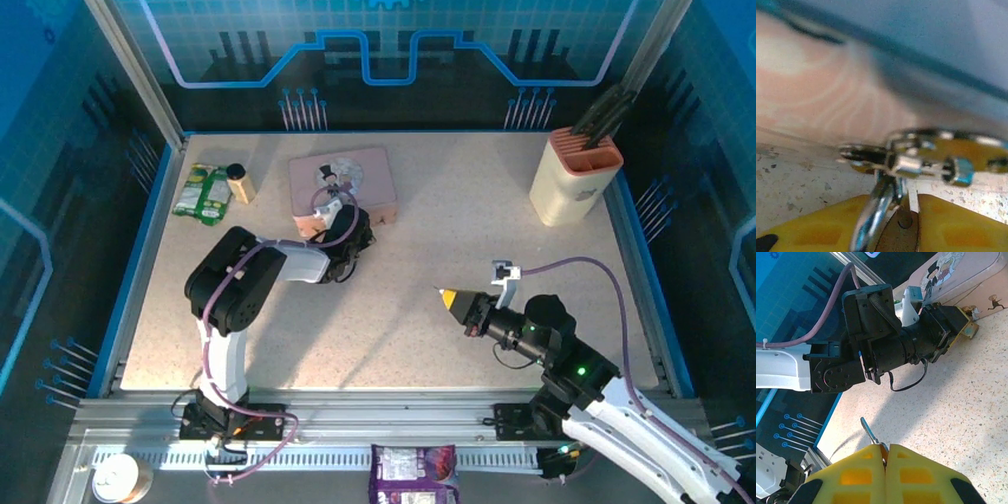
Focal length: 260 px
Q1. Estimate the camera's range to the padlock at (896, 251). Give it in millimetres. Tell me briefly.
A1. Close to 80 mm.

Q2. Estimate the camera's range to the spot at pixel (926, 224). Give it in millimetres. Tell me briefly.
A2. Close to 71 mm.

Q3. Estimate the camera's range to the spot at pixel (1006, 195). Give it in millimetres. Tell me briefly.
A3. Close to 150 mm.

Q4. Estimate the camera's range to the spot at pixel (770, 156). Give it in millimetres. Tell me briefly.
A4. Close to 91 mm.

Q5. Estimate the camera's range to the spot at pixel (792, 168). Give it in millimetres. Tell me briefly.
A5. Close to 98 mm.

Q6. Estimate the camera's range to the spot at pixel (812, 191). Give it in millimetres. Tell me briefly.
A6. Close to 99 mm.

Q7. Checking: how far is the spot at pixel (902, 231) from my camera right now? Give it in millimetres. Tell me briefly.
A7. Roughly 82 mm.

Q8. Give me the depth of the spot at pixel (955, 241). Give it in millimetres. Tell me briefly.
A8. About 71 mm.

